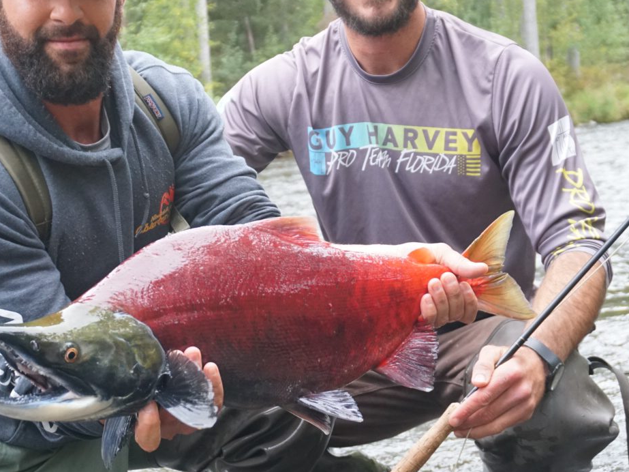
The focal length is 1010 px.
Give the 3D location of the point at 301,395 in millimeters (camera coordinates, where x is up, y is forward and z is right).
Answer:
(-397, 2521, -33)

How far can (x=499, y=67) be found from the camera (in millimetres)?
3607

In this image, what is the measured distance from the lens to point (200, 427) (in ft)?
7.02

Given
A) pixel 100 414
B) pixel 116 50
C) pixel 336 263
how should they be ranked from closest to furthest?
pixel 100 414
pixel 336 263
pixel 116 50

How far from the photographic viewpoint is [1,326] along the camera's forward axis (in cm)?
201

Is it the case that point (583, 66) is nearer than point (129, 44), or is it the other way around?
point (129, 44)

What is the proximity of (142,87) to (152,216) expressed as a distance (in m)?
0.41

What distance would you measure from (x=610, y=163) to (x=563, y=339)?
13.5 m

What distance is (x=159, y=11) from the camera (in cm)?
2787

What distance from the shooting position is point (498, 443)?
3.25 m

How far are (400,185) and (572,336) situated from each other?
869 millimetres

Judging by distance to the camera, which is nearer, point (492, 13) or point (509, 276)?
point (509, 276)

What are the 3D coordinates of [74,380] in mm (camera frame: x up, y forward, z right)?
(-291, 2005, -482)

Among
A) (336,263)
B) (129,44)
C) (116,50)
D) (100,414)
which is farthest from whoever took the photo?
(129,44)

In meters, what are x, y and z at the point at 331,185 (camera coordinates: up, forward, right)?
(0.19, 3.77, 0.06)

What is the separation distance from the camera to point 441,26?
3.84 meters

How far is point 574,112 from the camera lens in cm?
2947

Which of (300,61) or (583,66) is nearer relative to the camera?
(300,61)

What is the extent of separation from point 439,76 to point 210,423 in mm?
1976

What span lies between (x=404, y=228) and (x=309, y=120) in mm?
565

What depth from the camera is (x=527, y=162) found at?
3.46m

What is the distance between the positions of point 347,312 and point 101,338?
69 cm

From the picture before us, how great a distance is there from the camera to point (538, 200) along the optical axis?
3393mm
